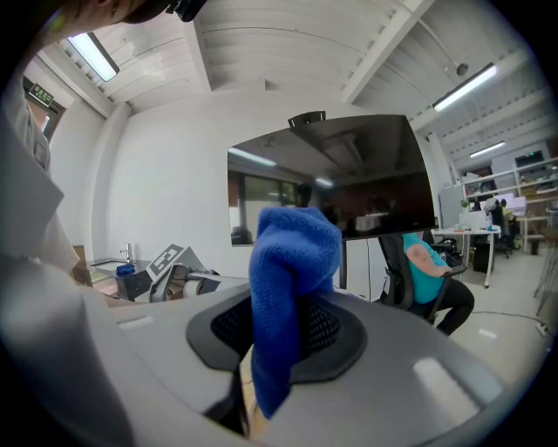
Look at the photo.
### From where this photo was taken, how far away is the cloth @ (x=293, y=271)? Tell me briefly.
Around 74 mm.

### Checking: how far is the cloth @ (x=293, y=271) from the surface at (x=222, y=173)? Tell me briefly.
It comes to 1255 mm.

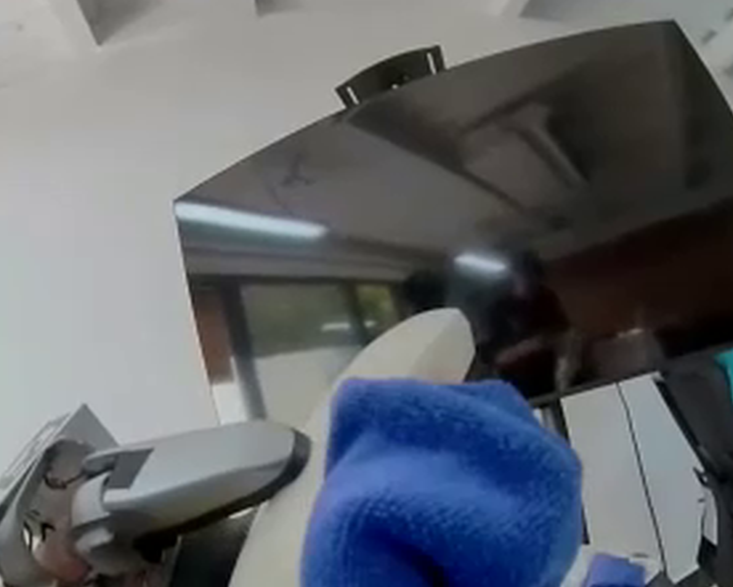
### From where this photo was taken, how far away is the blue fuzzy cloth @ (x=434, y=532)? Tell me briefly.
Around 65 mm.

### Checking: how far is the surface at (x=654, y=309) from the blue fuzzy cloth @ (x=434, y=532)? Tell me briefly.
It comes to 735 mm.

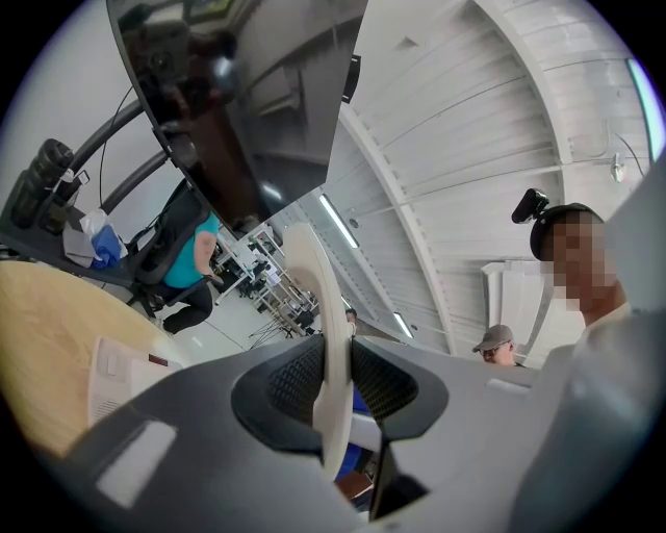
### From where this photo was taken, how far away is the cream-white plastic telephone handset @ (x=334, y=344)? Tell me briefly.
Around 96 mm.

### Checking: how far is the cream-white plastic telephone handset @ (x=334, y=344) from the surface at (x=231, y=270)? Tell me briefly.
It comes to 3230 mm.

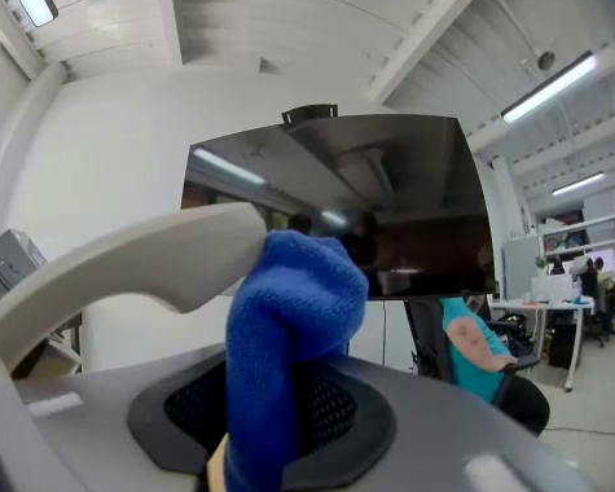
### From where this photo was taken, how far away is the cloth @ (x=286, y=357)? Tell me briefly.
Around 82 mm.

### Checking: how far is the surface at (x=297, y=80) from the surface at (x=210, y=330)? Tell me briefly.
It comes to 2049 mm.

